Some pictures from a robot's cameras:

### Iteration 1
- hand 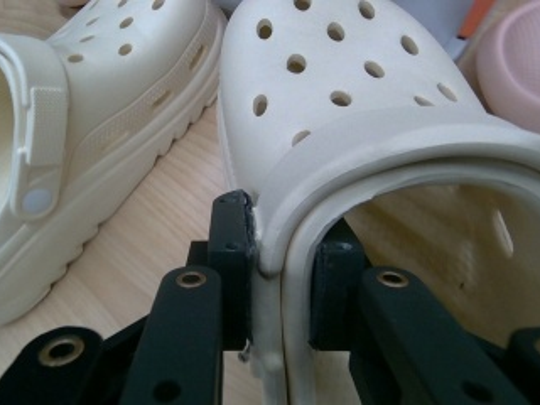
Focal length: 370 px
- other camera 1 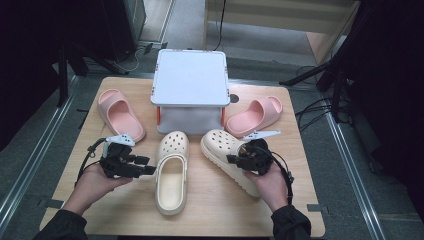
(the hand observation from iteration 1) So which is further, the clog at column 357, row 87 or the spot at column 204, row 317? the clog at column 357, row 87
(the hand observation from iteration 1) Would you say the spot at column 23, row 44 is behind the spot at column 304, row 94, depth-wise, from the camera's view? yes

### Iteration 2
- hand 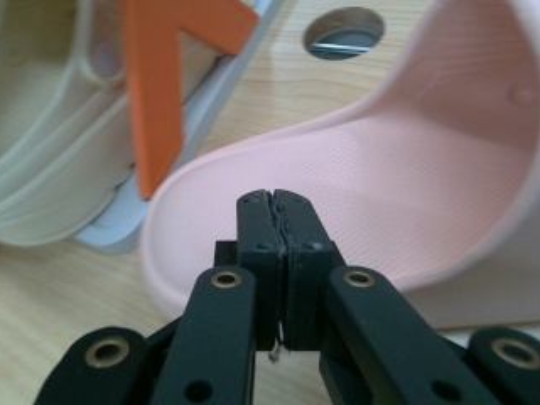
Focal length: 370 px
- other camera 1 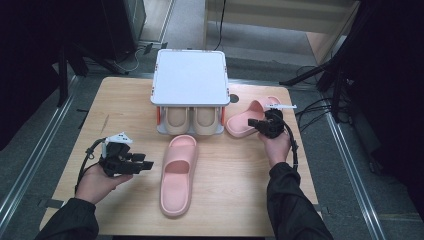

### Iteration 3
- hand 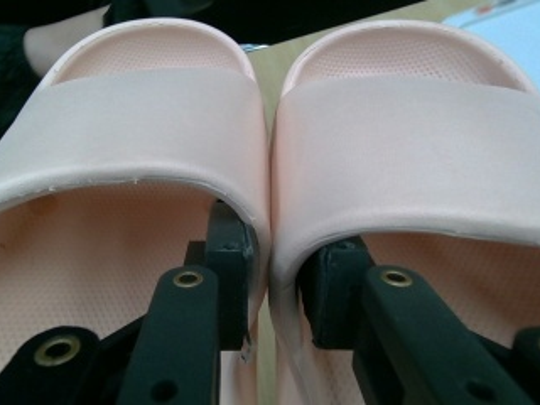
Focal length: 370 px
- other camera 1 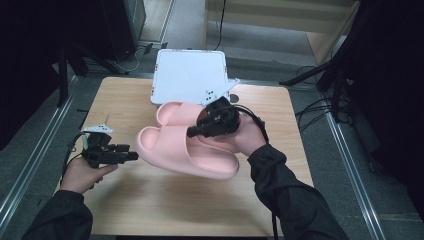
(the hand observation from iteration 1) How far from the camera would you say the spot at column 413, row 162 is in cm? 8.4 cm
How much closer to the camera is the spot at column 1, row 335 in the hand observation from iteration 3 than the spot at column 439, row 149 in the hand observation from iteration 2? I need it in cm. 4.3 cm
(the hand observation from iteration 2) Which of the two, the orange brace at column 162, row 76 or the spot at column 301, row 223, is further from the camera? the orange brace at column 162, row 76
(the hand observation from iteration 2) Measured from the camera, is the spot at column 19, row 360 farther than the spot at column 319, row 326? yes
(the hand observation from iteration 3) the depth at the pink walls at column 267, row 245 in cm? 9.4 cm
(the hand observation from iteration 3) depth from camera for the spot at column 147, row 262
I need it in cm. 16.6 cm
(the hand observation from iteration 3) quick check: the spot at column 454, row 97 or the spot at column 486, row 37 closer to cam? the spot at column 454, row 97
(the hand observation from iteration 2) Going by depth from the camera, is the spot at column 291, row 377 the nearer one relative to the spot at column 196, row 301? no
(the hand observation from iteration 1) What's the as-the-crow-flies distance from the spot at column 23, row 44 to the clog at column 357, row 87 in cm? 15.4 cm
